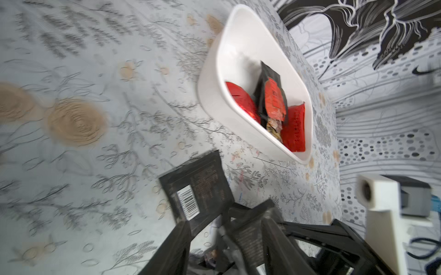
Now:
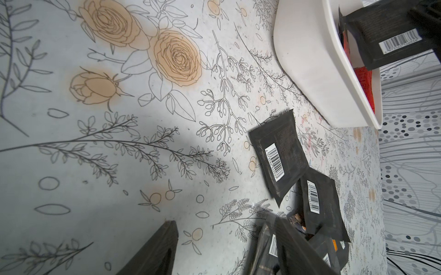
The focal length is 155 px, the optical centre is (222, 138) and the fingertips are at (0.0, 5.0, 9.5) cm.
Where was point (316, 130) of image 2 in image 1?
[252, 164]
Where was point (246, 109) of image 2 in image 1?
[159, 156]
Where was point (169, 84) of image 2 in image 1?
[64, 146]
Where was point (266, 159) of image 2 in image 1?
[178, 201]
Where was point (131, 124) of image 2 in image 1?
[11, 188]
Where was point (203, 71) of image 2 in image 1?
[107, 129]
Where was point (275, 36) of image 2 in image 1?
[199, 88]
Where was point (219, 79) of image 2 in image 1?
[127, 133]
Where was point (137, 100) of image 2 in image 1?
[22, 165]
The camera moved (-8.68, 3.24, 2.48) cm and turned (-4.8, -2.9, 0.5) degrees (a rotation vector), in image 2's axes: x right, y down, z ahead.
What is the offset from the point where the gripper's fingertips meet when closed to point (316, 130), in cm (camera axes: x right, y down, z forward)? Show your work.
In image 1: (252, 164)
Lens distortion: small
Without the rotation = (252, 164) rotated by (4.8, 2.9, -0.5) degrees = (260, 151)
Shift in x = 260 - 316 = -56 px
Pixels from centre = 260 - 222 = 38 px
Depth = (focal length * move right - pixels from centre * move ahead) / shift = (155 * (-8.68) - 38 * 2.48) / (-56) = (-1345.4 - 94.24) / (-56) = -1439.64 / (-56) = 25.7 cm
Right of the camera = (x - centre x) * depth / focal length = (316 - 222) * 25.7 / 155 = 15.6 cm
Down from the camera = (y - centre y) * depth / focal length = (130 - 138) * 25.7 / 155 = -1.3 cm
From the fingertips = (right, down, depth) - fingertips = (15.6, -1.3, 25.7) - (0.0, 5.0, 9.5) = (15.6, -6.3, 16.2) cm
Between the fingers? no
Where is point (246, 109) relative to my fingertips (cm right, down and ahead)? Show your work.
In image 1: (159, 156)
Lens distortion: small
Without the rotation = (159, 156) rotated by (4.8, 2.9, -0.5) degrees = (168, 143)
Shift in x = 168 - 246 = -78 px
Pixels from centre = 168 - 222 = -54 px
Depth = (focal length * move right - pixels from centre * move ahead) / shift = (155 * (-8.68) - (-54) * 2.48) / (-78) = (-1345.4 - (-133.92)) / (-78) = -1211.48 / (-78) = 15.5 cm
Right of the camera: about 2.3 cm
Down from the camera: about -2.7 cm
From the fingertips = (right, down, depth) - fingertips = (2.3, -2.7, 15.5) - (0.0, 5.0, 9.5) = (2.3, -7.7, 6.0) cm
Between the fingers? no
